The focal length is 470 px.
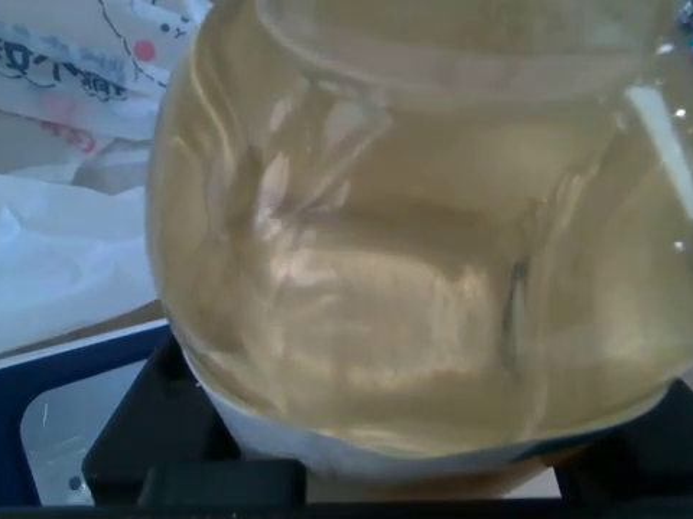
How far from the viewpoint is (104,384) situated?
163mm

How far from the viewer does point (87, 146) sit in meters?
0.271

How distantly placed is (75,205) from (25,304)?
3.9 centimetres

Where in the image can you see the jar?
(456, 247)

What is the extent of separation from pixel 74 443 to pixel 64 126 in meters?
0.194

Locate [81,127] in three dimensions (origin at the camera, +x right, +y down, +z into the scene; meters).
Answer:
(-0.157, -0.079, 0.274)

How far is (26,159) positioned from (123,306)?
4.88 inches

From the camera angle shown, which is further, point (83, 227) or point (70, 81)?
point (70, 81)

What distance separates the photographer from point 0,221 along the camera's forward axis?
0.457 ft

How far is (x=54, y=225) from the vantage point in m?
0.155

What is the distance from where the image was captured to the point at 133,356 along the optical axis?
6.82 inches

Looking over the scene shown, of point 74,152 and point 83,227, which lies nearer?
point 83,227

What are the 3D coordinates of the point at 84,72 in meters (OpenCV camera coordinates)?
(-0.158, -0.113, 0.277)

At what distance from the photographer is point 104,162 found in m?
0.276

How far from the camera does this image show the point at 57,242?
0.515 feet

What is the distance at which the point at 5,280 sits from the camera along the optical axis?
0.470ft

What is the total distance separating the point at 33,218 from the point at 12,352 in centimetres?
4.3
